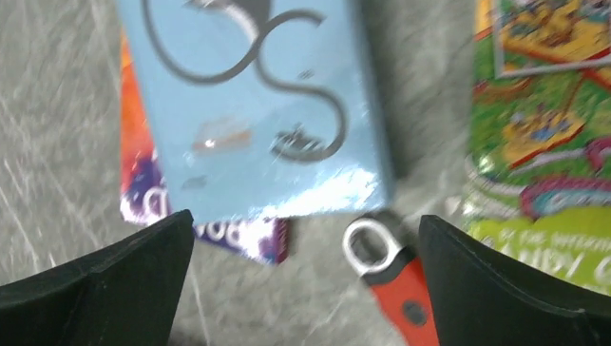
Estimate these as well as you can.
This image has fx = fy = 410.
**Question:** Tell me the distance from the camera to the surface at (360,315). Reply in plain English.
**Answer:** About 24.4 centimetres from the camera.

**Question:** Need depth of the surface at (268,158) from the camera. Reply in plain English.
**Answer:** Looks like 22.0 centimetres.

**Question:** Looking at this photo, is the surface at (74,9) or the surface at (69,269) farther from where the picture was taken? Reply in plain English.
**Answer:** The more distant is the surface at (74,9).

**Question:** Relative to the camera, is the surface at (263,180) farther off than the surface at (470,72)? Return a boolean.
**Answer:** true

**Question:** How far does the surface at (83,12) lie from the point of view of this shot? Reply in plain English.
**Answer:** 32.1 centimetres, roughly.

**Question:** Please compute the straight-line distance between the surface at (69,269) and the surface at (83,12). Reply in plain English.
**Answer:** It's about 29.5 centimetres.

